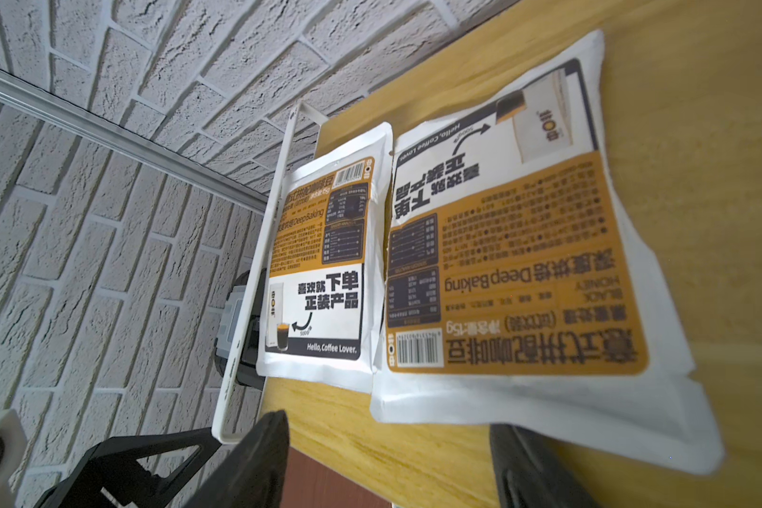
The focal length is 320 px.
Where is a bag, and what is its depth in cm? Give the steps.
Position in the image: (534, 328)
Opposite edges: (385, 329), (651, 252)
Size in pixels = sqrt((651 - 385)^2 + (329 - 252)^2) = 277 px
Actual size: about 8.9 cm
Depth = focal length * actual size / size in pixels = 320 * 8.9 / 277 = 10.3 cm
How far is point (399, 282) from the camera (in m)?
0.131
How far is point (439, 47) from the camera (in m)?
0.313
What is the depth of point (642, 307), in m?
0.080
